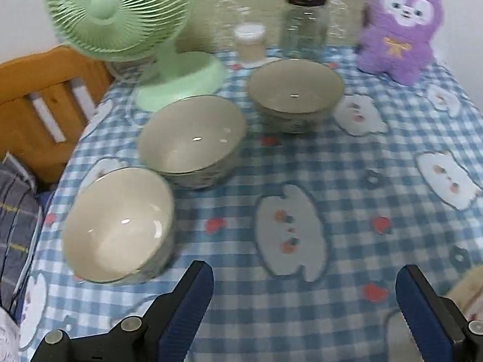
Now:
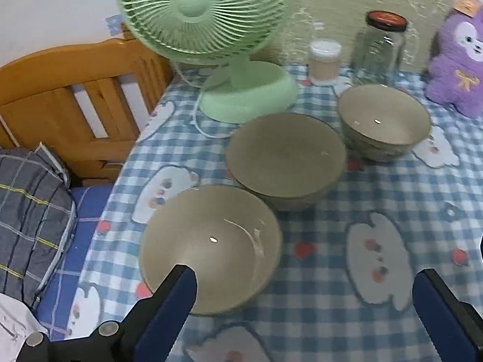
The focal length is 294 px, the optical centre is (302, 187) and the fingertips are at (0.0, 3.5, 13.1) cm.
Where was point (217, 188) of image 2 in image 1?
[124, 172]
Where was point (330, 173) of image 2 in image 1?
[227, 148]
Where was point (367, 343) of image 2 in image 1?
[276, 315]
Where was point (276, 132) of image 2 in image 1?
[184, 115]
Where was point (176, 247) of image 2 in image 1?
[93, 229]
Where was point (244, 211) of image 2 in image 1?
[147, 192]
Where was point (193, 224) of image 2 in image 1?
[107, 208]
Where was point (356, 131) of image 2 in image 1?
[262, 106]
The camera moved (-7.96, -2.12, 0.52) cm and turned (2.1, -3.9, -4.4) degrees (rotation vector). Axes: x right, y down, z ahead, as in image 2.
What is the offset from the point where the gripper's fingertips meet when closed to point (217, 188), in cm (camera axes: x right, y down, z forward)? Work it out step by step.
In image 1: (124, 172)
Lens distortion: too large to triangulate
Estimated depth ≈ 27.1 cm
Right of the camera ≈ -8.1 cm
Down from the camera ≈ 0.1 cm
Offset = (right, down, depth) - fingertips = (-8.1, 0.1, 27.1) - (0.0, 3.5, 13.1) = (-8.1, -3.4, 14.0) cm
Would the fingertips close on that exact spot? no
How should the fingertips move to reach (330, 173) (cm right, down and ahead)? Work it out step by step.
In image 1: (227, 148)
Lens distortion: small
Corrected for the turn = (227, 148) rotated by (-2.1, 3.9, 4.4) degrees = (251, 155)
Disparity in x = 251 - 330 = -79 px
Pixels from centre = 251 - 302 = -51 px
Depth = (focal length · move right - pixels from centre · move ahead) / disparity = (294 · (-7.96) - (-51) · 0.52) / (-79) = (-2340.24 - (-26.52)) / (-79) = -2313.72 / (-79) = 29.3 cm
Right of the camera = (x - centre x) · depth / focal length = (330 - 302) · 29.3 / 294 = 2.8 cm
Down from the camera = (y - centre y) · depth / focal length = (173 - 187) · 29.3 / 294 = -1.4 cm
Offset = (right, down, depth) - fingertips = (2.8, -1.4, 29.3) - (0.0, 3.5, 13.1) = (2.8, -4.9, 16.2) cm
Would the fingertips close on that exact spot? no
